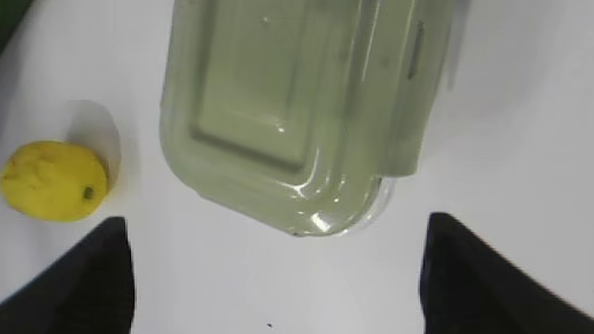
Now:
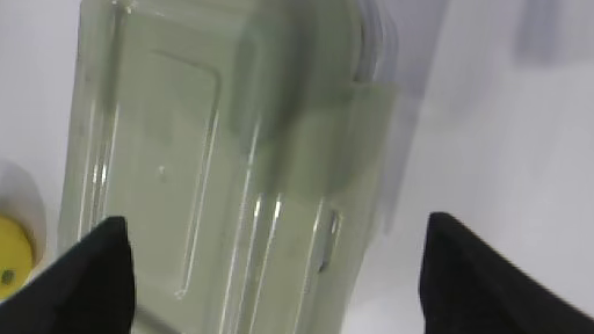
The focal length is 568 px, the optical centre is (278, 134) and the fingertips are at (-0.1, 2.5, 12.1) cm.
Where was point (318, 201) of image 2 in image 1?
[410, 3]
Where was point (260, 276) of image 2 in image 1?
[360, 81]
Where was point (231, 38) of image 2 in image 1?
out of view
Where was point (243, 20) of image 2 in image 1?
out of view
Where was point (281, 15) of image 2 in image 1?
out of view
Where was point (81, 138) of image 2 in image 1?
[191, 8]
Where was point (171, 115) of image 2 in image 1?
out of view
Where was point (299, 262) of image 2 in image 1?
[392, 67]
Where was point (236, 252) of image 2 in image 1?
[336, 66]
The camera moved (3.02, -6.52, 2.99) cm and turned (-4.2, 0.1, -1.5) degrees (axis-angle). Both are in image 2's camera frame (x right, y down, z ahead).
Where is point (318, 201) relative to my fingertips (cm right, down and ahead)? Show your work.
Same point in image 1: (410, 3)
Lens distortion: small
Without the rotation = (410, 3) rotated by (4.2, -0.1, 1.5) degrees = (416, -38)
Parallax in y = -38 - 201 = -239 px
Pixels from centre = -38 - 134 = -172 px
Depth = (focal length × move down - pixels from centre × move ahead) / parallax = (568 × (-6.52) - (-172) × 2.99) / (-239) = (-3703.36 - (-514.28)) / (-239) = -3189.08 / (-239) = 13.3 cm
Right of the camera = (x - centre x) × depth / focal length = (318 - 278) × 13.3 / 568 = 0.9 cm
Down from the camera = (y - centre y) × depth / focal length = (201 - 134) × 13.3 / 568 = 1.6 cm
Offset = (right, down, depth) - fingertips = (0.9, 1.6, 13.3) - (-0.1, 2.5, 12.1) = (1.0, -0.9, 1.2) cm
Between the fingers? maybe
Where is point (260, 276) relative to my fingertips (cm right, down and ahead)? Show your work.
Same point in image 1: (360, 81)
Lens distortion: small
Without the rotation = (360, 81) rotated by (4.2, -0.1, 1.5) degrees = (362, 41)
Parallax in y = 41 - 276 = -235 px
Pixels from centre = 41 - 134 = -93 px
Depth = (focal length × move down - pixels from centre × move ahead) / parallax = (568 × (-6.52) - (-93) × 2.99) / (-235) = (-3703.36 - (-278.07)) / (-235) = -3425.29 / (-235) = 14.6 cm
Right of the camera = (x - centre x) × depth / focal length = (260 - 278) × 14.6 / 568 = -0.5 cm
Down from the camera = (y - centre y) × depth / focal length = (276 - 134) × 14.6 / 568 = 3.6 cm
Offset = (right, down, depth) - fingertips = (-0.5, 3.6, 14.6) - (-0.1, 2.5, 12.1) = (-0.4, 1.1, 2.5) cm
Between the fingers? no
